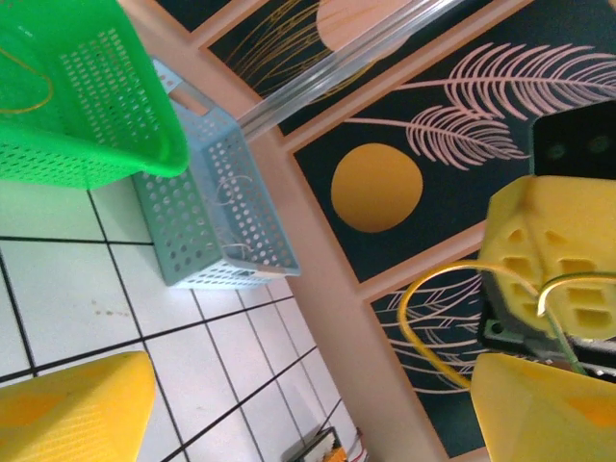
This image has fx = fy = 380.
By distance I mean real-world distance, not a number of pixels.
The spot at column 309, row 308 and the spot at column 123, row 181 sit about 45.0 centimetres from each other.
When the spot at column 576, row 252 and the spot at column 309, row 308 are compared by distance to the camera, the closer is the spot at column 576, row 252.
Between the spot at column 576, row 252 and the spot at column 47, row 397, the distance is 14.4 centimetres.
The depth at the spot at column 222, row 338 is 45.6 centimetres.
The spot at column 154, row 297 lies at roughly 38.6 centimetres from the camera.
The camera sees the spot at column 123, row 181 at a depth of 43.4 centimetres.
